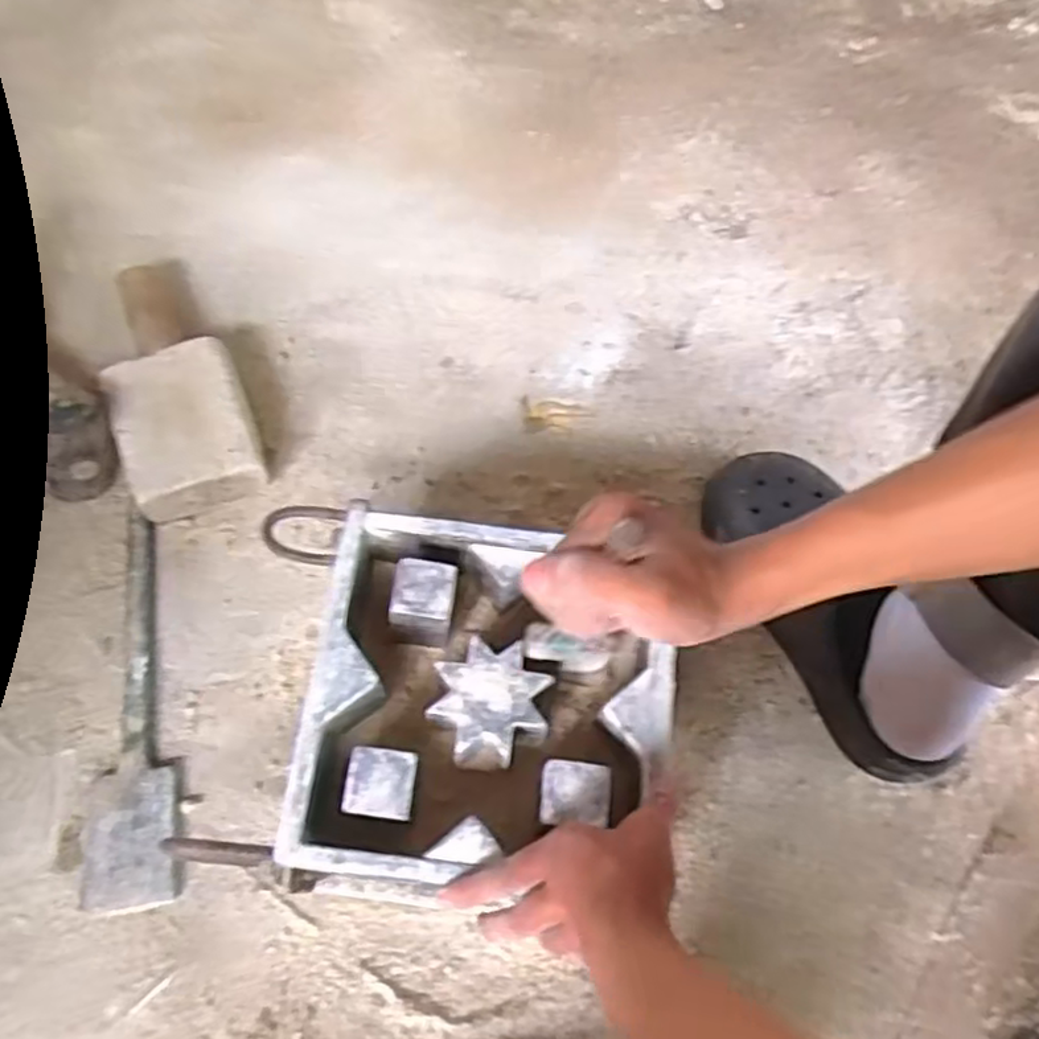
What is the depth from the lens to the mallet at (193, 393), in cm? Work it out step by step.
Opposite edges: (126, 268), (206, 511)
Physical size across the line of sight ≈ 22.3 cm
Size in the image = √((206 − 126)² + (511 − 268)²) = 256 px
Focal length ≈ 830 px
Depth = focal length × physical size ÷ size in the image = 830 × 22.3 ÷ 256 = 72.3 cm
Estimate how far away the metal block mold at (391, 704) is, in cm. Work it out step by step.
Opposite edges: (166, 849), (676, 651)
Physical size across the line of sight ≈ 36.6 cm
Size in the image = √((676 − 166)² + (849 − 651)²) = 547 px
Depth = focal length × physical size ÷ size in the image = 830 × 36.6 ÷ 547 = 55.5 cm
